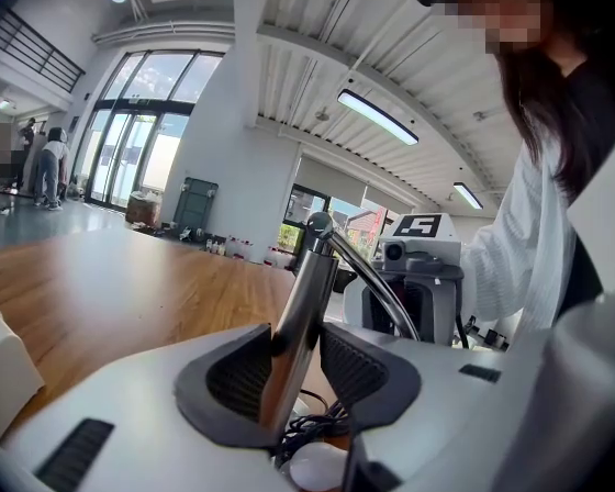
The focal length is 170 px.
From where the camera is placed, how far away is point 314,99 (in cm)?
196.7

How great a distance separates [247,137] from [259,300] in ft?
10.865

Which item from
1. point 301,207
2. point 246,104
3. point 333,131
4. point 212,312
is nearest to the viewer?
point 212,312

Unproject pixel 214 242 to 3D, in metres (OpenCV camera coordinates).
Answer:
(-1.608, -0.065, 2.625)

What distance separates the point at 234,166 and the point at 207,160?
1.772 ft

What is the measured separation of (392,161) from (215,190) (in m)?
3.605

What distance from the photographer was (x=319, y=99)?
6.382ft

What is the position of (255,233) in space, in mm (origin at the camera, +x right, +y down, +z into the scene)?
(-996, -243, 3064)

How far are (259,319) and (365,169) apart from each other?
12.815 ft

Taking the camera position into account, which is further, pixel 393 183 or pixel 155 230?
pixel 393 183

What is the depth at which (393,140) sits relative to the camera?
2.409m

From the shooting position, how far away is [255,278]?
2.110 feet

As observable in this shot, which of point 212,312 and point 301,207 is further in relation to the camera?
point 301,207

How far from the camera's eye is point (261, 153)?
9.356 ft

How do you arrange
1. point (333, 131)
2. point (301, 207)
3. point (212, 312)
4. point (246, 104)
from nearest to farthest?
1. point (212, 312)
2. point (246, 104)
3. point (333, 131)
4. point (301, 207)

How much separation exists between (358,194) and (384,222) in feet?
3.711

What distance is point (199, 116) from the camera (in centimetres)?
232.6

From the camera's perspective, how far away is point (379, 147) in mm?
2793

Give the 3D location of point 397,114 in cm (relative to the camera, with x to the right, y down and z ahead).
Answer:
(126.9, -180.2, 180.1)

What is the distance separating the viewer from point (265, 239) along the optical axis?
10.322 feet

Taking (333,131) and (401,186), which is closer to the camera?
(333,131)

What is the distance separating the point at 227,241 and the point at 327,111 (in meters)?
2.776

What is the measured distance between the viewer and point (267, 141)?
9.298 ft
